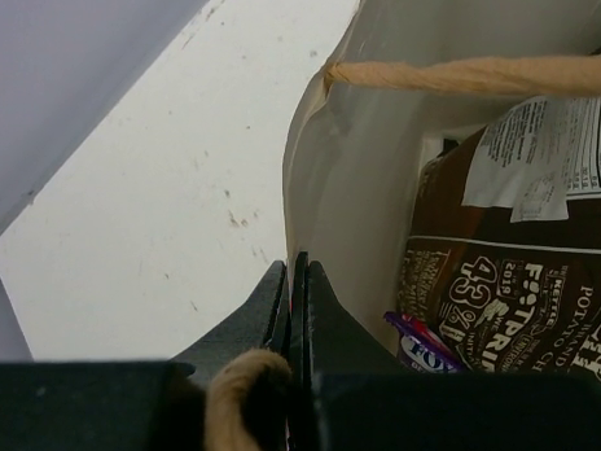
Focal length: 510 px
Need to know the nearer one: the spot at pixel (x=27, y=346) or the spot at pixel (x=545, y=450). The spot at pixel (x=545, y=450).
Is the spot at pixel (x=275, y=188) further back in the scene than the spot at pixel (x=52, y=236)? No.
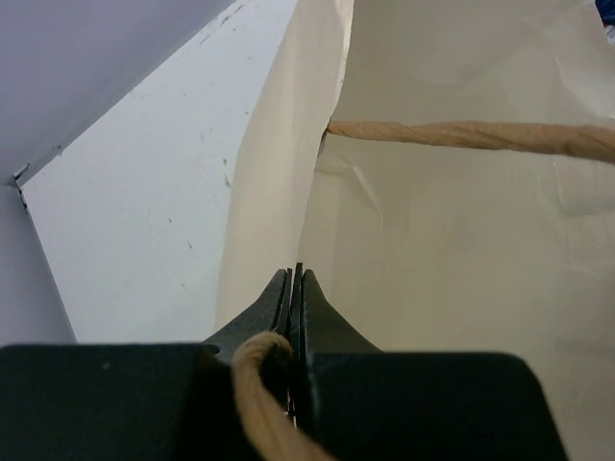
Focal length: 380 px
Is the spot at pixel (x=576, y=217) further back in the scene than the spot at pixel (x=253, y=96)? No.
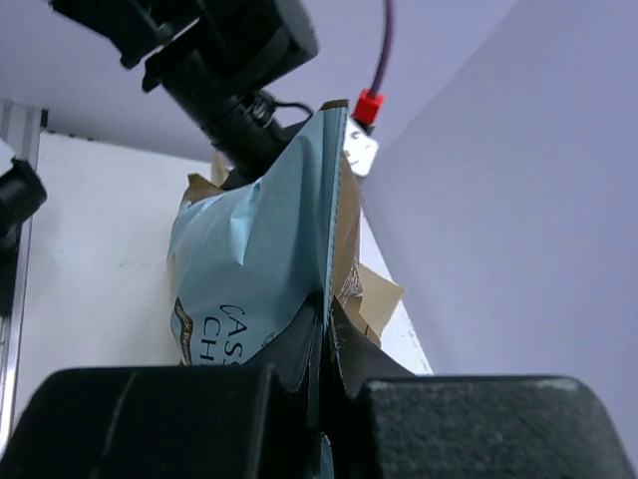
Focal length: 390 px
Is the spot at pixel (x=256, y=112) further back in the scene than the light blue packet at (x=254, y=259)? Yes.
